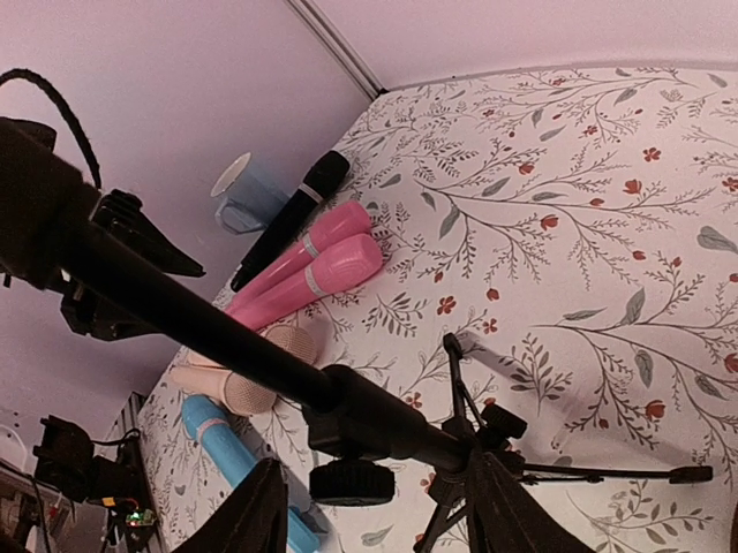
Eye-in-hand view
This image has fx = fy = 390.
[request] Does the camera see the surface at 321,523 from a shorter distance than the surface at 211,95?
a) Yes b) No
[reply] a) Yes
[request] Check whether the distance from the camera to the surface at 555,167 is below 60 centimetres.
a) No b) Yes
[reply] b) Yes
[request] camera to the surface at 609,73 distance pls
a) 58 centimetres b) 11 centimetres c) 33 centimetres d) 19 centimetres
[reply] c) 33 centimetres
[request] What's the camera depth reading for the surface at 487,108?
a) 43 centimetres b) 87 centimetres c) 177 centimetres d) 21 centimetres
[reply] a) 43 centimetres
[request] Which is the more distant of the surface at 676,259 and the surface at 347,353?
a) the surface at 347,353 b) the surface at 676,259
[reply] a) the surface at 347,353
